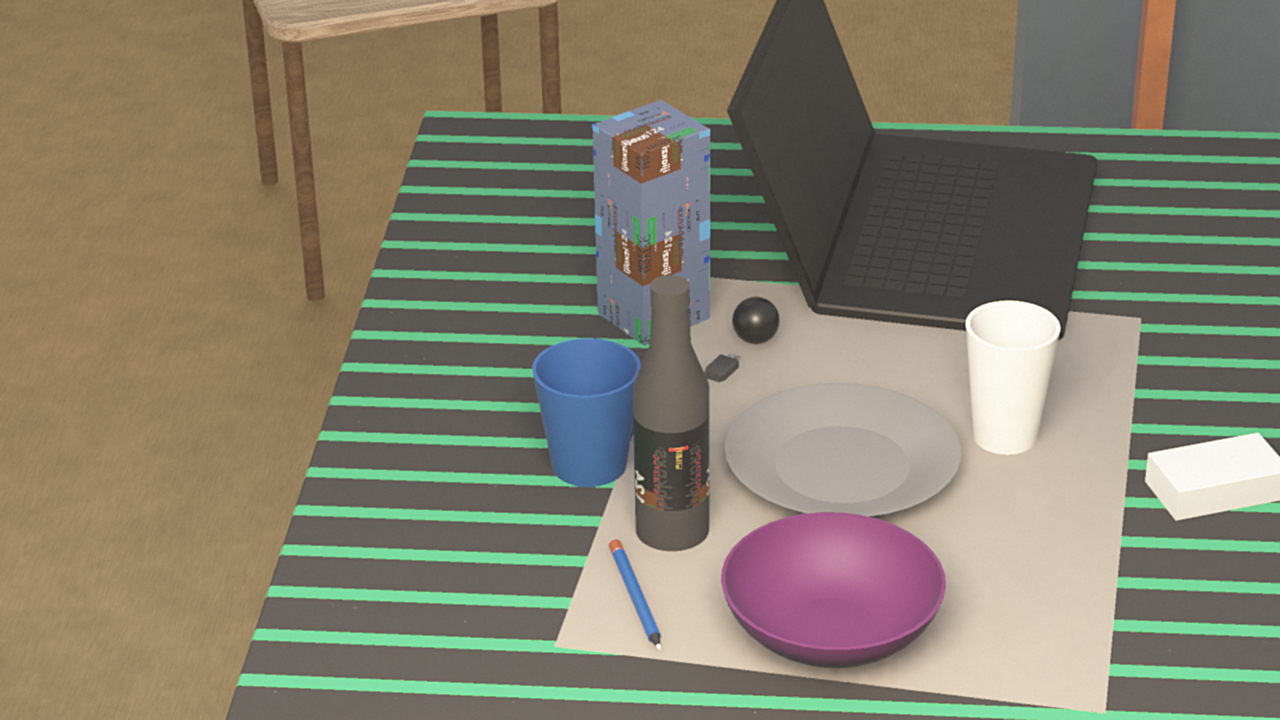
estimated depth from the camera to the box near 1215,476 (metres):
2.13
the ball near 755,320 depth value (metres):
2.33
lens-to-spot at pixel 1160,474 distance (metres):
2.14
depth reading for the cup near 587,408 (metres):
2.12
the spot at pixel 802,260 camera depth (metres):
2.38
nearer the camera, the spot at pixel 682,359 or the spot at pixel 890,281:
spot at pixel 682,359
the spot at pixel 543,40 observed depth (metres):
3.86
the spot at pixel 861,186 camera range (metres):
2.58
